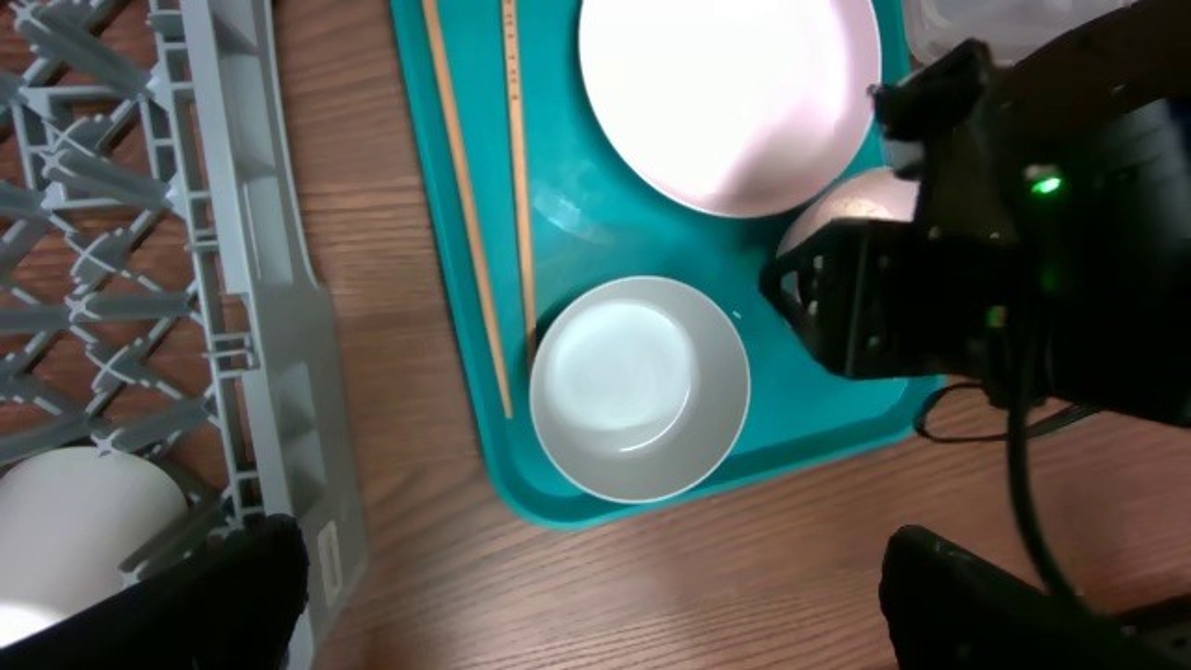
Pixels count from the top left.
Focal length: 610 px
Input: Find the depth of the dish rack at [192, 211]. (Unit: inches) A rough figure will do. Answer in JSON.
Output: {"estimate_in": 12}
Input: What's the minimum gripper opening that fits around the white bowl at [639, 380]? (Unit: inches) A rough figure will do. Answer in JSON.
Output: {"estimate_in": 5}
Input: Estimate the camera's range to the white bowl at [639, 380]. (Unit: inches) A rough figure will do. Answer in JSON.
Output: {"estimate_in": 14}
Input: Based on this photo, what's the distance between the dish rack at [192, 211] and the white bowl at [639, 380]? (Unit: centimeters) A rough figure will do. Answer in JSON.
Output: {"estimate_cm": 25}
